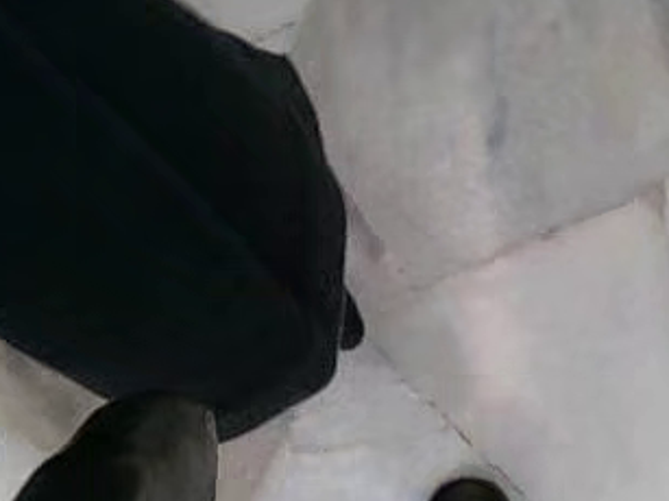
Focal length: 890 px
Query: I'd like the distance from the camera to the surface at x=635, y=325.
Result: Around 0.590 metres
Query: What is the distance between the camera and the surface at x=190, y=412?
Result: Around 0.095 metres
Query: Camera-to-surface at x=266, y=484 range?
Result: Around 0.623 metres
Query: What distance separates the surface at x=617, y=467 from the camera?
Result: Around 0.582 metres
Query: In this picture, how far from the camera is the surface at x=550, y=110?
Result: Around 0.618 metres
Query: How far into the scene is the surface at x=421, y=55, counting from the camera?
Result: Around 0.643 metres
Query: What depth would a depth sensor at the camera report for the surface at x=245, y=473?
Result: Around 0.627 metres
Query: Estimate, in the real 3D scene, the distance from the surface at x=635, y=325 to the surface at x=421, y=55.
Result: Around 0.243 metres
